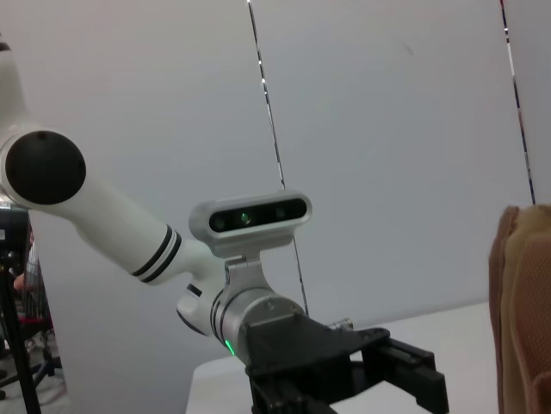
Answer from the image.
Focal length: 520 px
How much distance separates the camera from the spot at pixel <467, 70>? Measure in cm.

About 89.6 cm

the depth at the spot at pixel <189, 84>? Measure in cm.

About 86.3 cm

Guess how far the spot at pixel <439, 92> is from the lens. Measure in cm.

About 89.4 cm

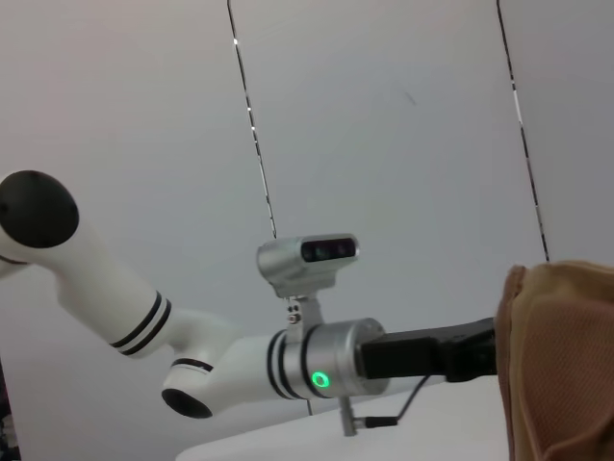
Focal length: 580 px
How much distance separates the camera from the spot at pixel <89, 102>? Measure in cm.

About 85.8 cm

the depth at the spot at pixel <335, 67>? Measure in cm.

About 90.6 cm

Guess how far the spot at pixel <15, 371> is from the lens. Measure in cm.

About 83.7 cm

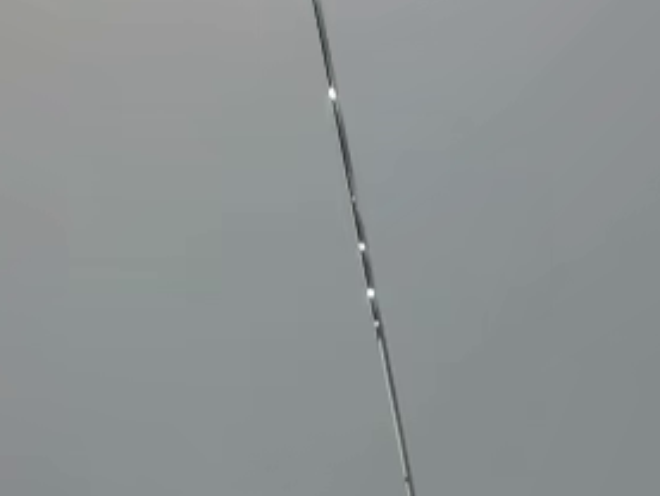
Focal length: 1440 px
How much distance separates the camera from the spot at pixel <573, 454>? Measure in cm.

About 91.1 cm

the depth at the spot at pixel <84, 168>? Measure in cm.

About 94.1 cm

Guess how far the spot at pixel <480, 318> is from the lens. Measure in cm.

About 92.8 cm

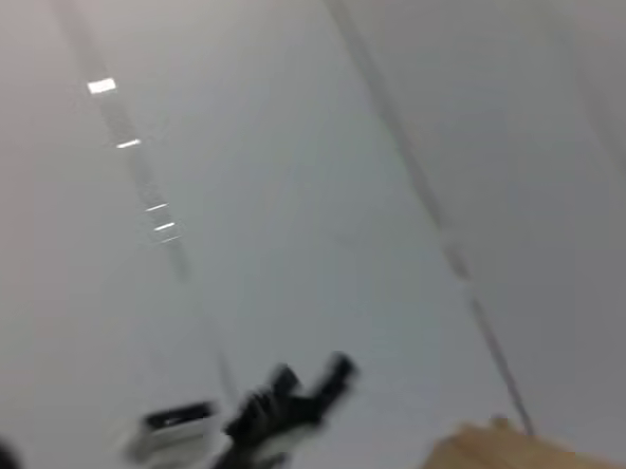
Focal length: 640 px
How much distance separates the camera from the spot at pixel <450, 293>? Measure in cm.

About 107.0 cm

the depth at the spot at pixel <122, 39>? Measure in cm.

About 102.1 cm

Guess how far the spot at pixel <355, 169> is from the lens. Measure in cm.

About 107.1 cm

